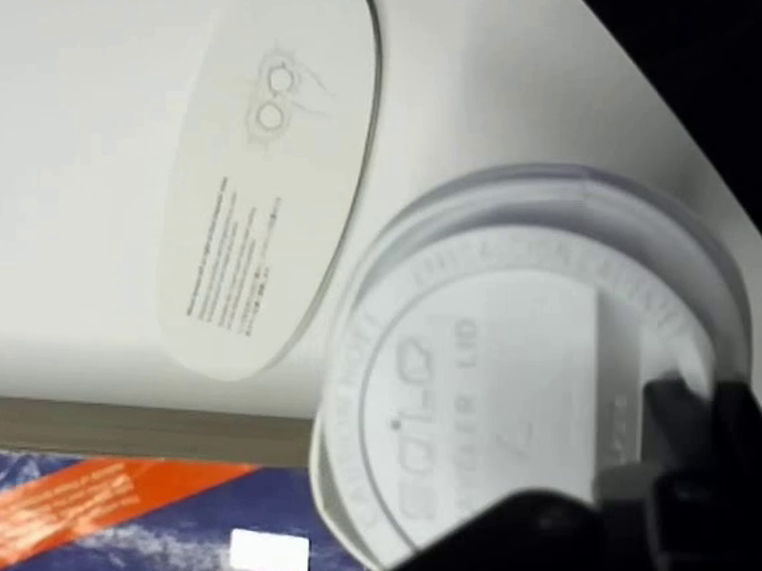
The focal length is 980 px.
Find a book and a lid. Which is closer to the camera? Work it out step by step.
Book: at (100, 548), depth ≈ 33.8 cm
Lid: at (546, 292), depth ≈ 17.8 cm
Comparison: 17.8 < 33.8
Closer to the camera: lid
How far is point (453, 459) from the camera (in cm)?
18.8
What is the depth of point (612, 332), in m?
0.179
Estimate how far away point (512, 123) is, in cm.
33.5
